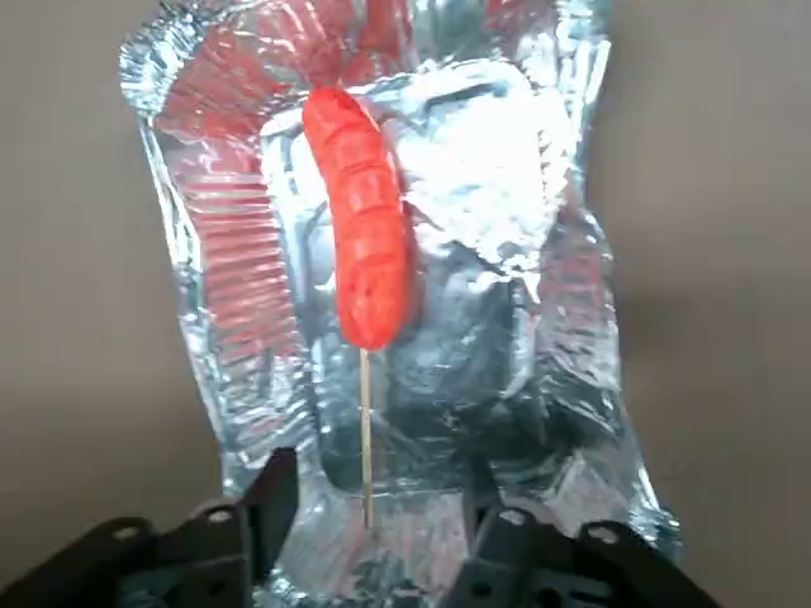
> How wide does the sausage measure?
2.7 cm
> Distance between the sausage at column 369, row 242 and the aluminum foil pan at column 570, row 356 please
8.7 cm
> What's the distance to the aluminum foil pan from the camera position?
17.3 cm
